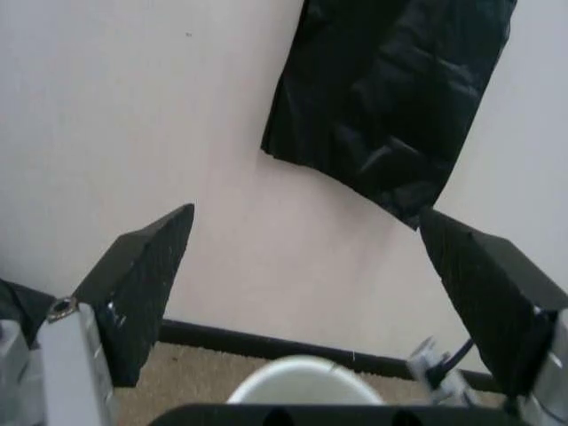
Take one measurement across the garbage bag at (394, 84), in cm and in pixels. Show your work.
Real size ~ 28.6 cm
Endpoints: (293, 42), (473, 117)
Apparent size = sqrt((473 - 293)**2 + (117 - 42)**2) = 195 px
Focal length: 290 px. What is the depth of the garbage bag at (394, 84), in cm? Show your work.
Distance from the camera = focal length * real size / apparent size = 290 * 28.6 / 195 = 42.5 cm
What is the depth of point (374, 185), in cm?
49.7
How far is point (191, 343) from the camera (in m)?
0.662
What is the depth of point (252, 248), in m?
0.584
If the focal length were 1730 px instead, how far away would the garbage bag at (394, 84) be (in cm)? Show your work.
Distance from the camera = focal length * real size / apparent size = 1730 * 28.6 / 195 = 253.7 cm
